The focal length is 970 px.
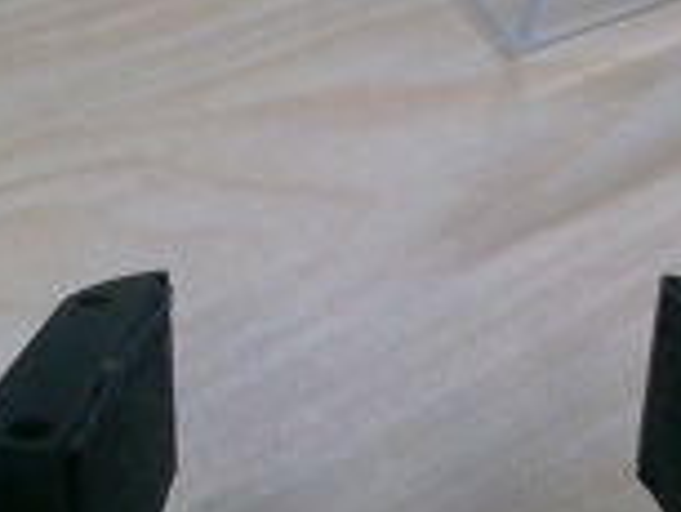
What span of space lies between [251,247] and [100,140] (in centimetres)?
3.1

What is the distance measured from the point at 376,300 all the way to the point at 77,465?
73 millimetres

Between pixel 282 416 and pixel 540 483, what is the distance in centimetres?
3.5

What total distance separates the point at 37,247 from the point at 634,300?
86 mm

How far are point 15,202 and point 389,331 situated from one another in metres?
0.06

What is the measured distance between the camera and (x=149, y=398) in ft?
0.29

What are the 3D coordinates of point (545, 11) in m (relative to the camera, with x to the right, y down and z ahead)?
(0.036, -0.042, 0.173)

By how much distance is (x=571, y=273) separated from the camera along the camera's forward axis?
141 millimetres

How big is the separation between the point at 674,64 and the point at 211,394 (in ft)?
0.32

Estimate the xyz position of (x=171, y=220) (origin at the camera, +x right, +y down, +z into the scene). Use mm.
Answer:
(-25, -5, 145)

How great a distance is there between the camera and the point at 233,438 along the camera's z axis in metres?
0.12

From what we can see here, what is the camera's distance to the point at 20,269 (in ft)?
0.45

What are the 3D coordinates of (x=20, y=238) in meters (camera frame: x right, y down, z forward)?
(-0.046, -0.002, 0.141)

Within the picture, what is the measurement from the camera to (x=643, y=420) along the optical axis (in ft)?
0.40

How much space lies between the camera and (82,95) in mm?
158

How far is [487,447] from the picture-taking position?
12.5 cm

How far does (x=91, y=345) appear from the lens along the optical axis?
0.08 metres

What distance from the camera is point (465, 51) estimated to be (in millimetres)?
167
